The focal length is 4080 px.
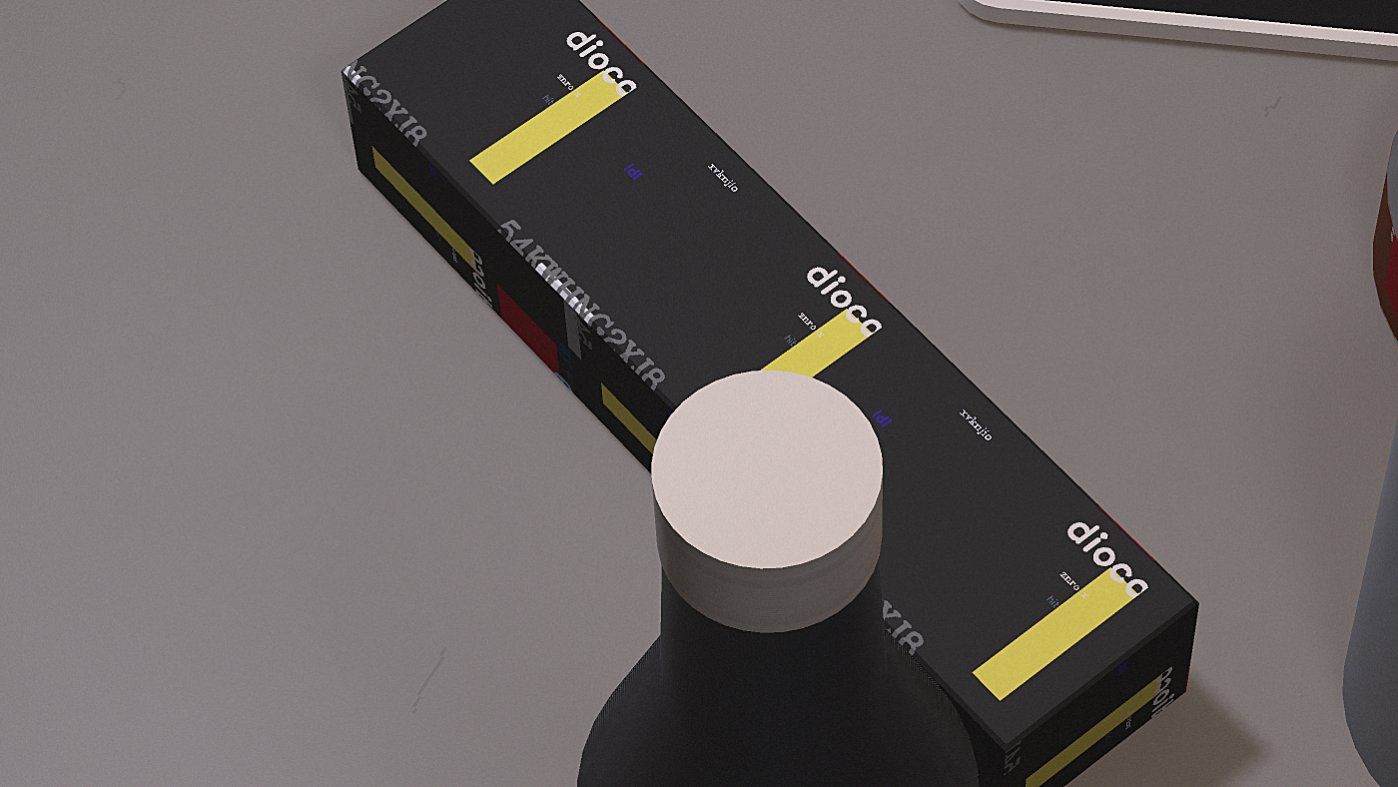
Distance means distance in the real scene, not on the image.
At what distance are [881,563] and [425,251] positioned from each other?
0.136 meters

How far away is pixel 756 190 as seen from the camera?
0.790 m

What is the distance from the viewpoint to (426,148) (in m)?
0.798

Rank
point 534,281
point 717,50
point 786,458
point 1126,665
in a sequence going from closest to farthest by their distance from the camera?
point 786,458 < point 1126,665 < point 534,281 < point 717,50

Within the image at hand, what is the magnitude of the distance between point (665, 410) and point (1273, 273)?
134 mm

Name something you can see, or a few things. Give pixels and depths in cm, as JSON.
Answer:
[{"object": "box", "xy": [745, 285], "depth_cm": 77.8}]

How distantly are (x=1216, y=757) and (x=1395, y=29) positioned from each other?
0.169 m

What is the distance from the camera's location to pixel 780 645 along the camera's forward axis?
540 millimetres

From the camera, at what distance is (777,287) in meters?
0.778

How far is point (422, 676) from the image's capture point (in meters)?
0.776

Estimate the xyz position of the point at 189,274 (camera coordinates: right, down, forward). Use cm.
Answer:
(-10.3, -2.4, 82.7)

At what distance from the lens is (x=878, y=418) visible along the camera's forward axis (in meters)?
0.762

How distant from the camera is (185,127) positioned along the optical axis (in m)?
0.847

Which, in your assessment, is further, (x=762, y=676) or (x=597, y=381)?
(x=597, y=381)

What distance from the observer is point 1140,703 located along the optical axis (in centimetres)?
75.6

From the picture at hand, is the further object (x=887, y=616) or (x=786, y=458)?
(x=887, y=616)

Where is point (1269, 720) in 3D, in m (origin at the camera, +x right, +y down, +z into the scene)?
(0.107, 0.061, 0.766)

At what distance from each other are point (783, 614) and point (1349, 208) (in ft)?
1.070
